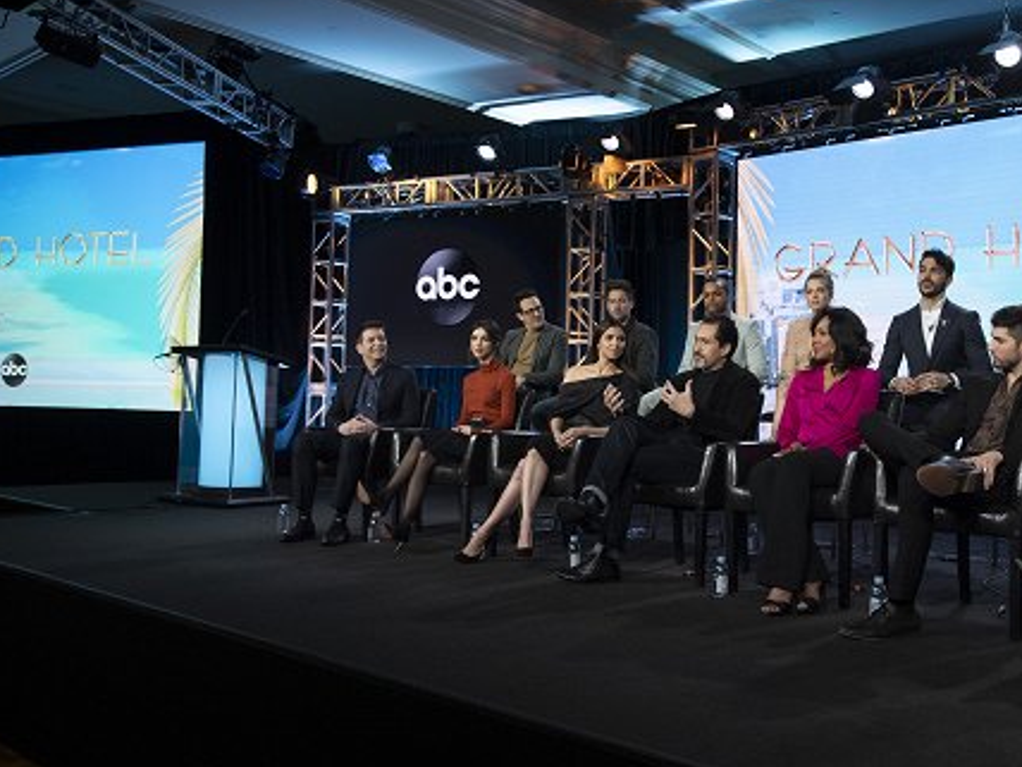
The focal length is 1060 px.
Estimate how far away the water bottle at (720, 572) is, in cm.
362.7
